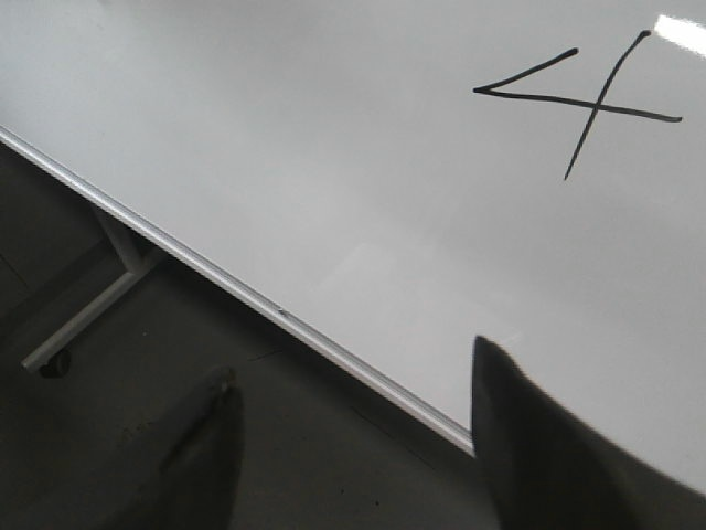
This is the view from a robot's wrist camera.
The range from the camera to the point at (659,201) is 31.1 centimeters.
The distance from the camera to the point at (601,342) comes out to 34.2 centimeters.
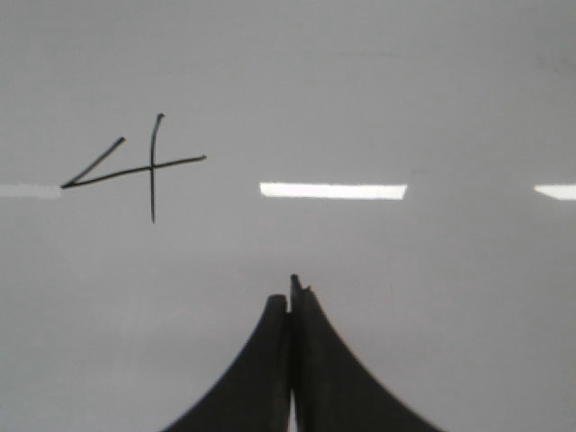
The range from the camera to the point at (94,21) is 36.8 centimeters.
The distance from the camera to the point at (204,221) comes out to 35.1 centimeters.
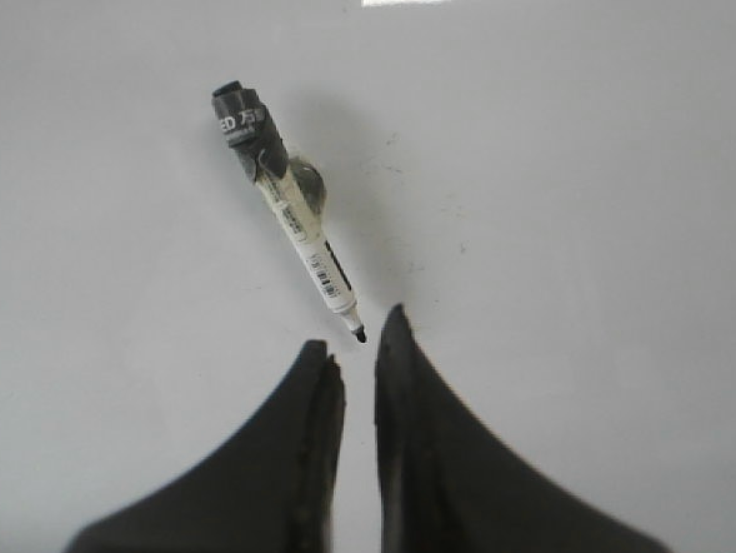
The range from the camera to the point at (466,19) is 26.7 centimeters.
The distance from the camera to the point at (69,262) comes out to 29.9 centimeters.
